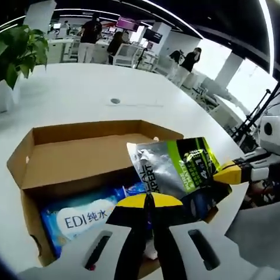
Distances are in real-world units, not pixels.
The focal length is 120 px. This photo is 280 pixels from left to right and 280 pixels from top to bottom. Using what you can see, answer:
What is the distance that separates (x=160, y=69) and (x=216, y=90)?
2606mm

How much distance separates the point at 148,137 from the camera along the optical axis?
13.00 inches

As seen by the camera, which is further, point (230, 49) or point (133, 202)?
point (230, 49)

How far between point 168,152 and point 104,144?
158 mm

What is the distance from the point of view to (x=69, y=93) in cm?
41.6

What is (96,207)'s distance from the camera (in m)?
0.173

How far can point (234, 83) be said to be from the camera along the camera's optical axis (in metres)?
3.356

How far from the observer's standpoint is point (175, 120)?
20.98 inches

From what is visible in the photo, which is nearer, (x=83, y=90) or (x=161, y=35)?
(x=83, y=90)

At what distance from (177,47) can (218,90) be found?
3.304 m

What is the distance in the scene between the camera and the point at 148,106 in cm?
53.6

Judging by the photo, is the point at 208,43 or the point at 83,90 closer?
the point at 83,90

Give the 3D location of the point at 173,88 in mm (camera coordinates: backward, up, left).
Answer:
(-908, 418, -265)

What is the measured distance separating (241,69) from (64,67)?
18.056ft

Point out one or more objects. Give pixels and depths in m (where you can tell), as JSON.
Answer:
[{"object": "grey chair", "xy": [262, 228]}, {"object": "white table", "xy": [81, 93], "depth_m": 0.441}, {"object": "blue wipes pack", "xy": [80, 215], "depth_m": 0.155}, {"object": "potted plant", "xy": [5, 57]}, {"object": "open cardboard shoe box", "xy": [76, 152], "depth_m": 0.213}]

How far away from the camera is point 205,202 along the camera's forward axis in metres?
0.144

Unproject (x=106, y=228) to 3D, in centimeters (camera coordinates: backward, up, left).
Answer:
(-5.6, -5.1, 2.1)

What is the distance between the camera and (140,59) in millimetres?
3571
